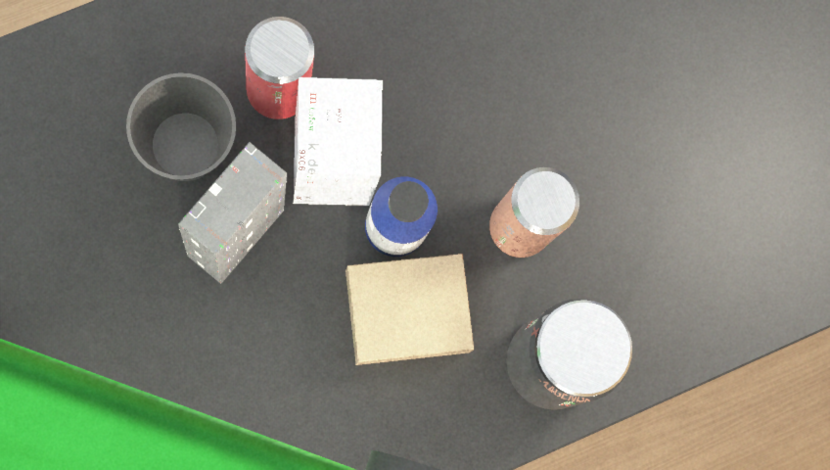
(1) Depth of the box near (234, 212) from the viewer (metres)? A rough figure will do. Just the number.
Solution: 1.2
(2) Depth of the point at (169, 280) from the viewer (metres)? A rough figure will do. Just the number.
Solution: 1.4
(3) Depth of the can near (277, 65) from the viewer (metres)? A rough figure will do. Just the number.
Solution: 1.3
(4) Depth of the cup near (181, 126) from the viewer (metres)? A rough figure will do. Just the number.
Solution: 1.4
